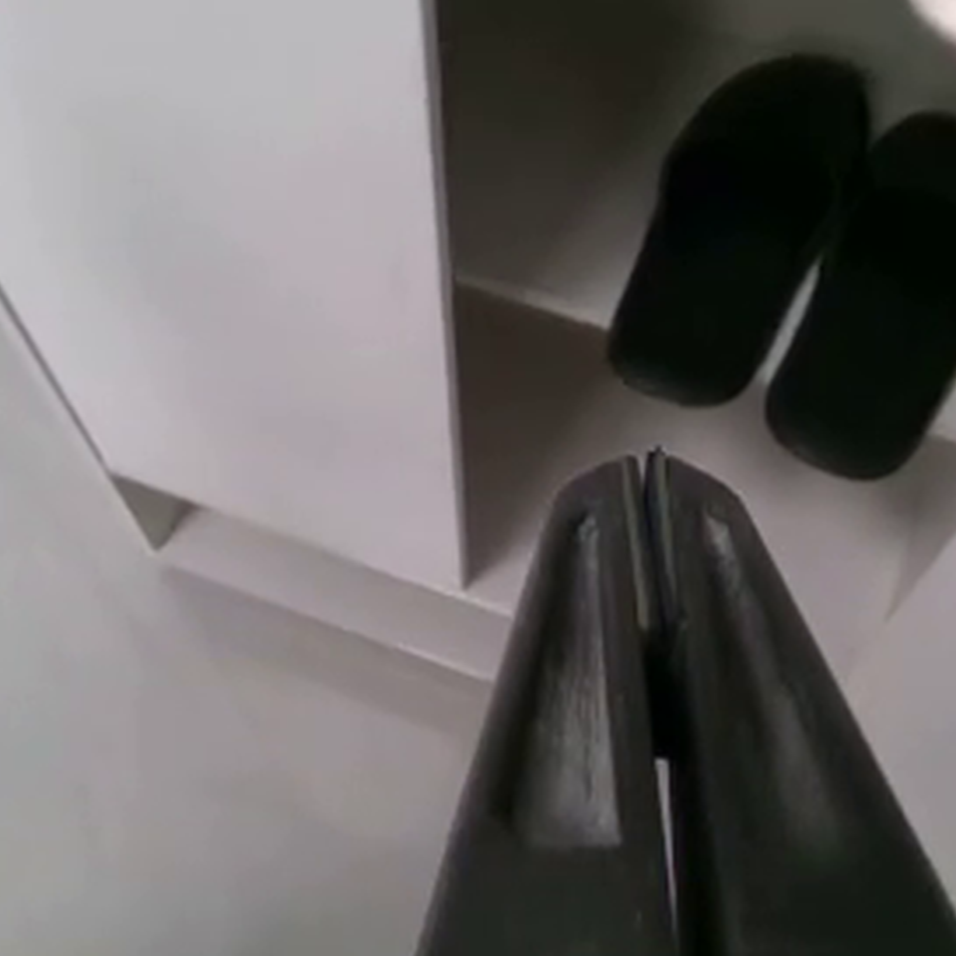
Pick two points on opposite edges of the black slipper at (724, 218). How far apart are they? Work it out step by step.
Actual size ~ 8.8 cm
Edges: (662, 187), (809, 261)
Size in the image = sqrt((809 - 662)**2 + (261 - 187)**2) = 165 px
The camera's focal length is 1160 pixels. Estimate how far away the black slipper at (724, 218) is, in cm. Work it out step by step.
Distance from the camera = focal length * actual size / size in the image = 1160 * 8.8 / 165 = 61.9 cm
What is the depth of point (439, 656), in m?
0.93
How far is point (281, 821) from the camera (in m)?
0.91
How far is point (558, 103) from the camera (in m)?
0.67
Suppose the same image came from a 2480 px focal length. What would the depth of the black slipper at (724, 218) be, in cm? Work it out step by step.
Distance from the camera = focal length * actual size / size in the image = 2480 * 8.8 / 165 = 132.3 cm
